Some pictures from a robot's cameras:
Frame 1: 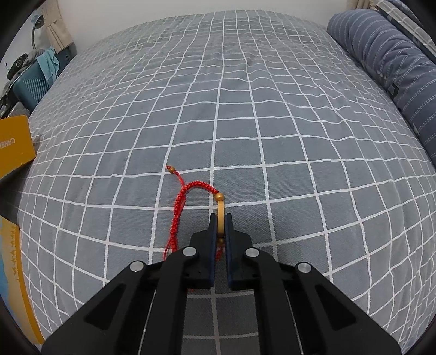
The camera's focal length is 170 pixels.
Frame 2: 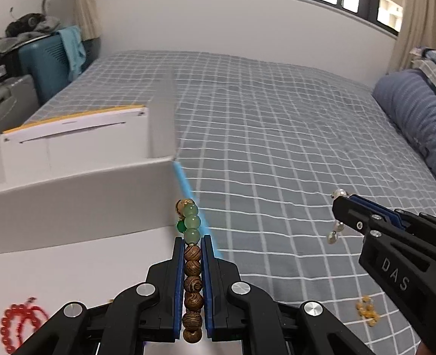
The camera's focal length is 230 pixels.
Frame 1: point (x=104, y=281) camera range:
0.103 m
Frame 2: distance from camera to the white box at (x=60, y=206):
0.234 m
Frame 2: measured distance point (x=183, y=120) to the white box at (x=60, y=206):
0.442 m
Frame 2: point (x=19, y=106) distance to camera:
0.579 m
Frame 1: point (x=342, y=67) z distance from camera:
0.335 m
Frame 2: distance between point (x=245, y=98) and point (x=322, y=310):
0.806 m
